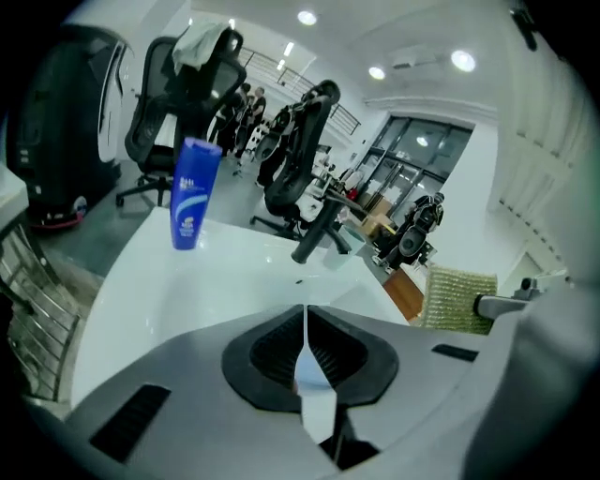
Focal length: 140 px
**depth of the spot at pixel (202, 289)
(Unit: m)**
0.215 m

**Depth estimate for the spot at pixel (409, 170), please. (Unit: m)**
3.404 m

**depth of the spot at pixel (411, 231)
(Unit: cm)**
205.2 cm

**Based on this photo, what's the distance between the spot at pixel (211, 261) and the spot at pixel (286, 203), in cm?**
57.8 cm

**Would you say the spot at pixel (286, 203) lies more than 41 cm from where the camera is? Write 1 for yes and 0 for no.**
1

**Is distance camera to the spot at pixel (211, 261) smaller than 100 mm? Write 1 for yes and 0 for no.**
0

